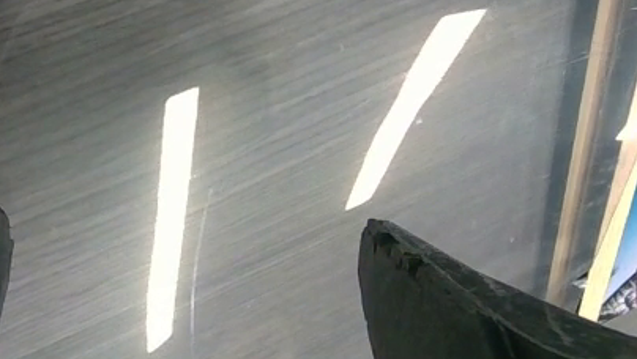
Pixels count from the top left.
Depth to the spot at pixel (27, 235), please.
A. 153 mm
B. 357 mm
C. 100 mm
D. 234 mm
A
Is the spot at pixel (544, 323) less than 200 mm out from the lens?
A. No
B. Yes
B
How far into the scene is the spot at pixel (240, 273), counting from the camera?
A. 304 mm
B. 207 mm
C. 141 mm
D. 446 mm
B
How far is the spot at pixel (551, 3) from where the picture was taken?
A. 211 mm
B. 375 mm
A
